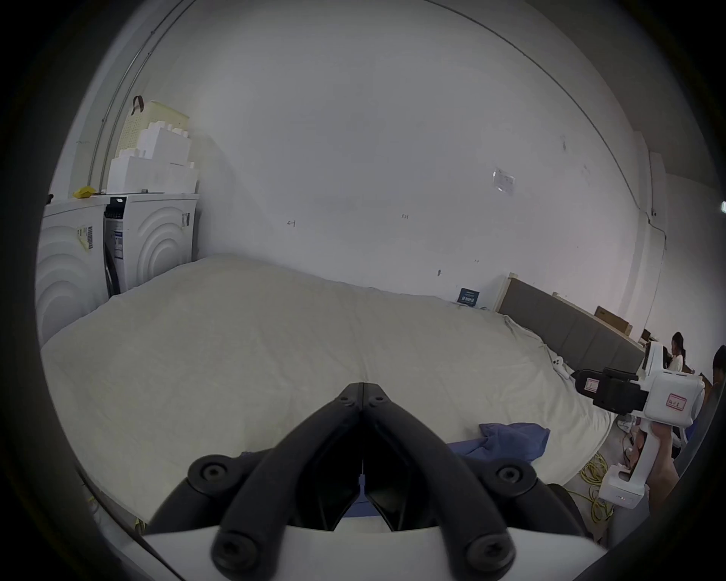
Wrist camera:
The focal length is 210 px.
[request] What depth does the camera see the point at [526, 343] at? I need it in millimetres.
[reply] 933 mm
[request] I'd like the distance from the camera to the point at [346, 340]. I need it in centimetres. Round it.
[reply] 65 cm
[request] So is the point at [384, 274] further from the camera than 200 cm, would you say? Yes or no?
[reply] No
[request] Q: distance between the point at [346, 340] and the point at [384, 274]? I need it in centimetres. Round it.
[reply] 76 cm
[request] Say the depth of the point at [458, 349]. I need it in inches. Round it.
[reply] 30 in
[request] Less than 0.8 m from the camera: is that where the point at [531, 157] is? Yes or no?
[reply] No
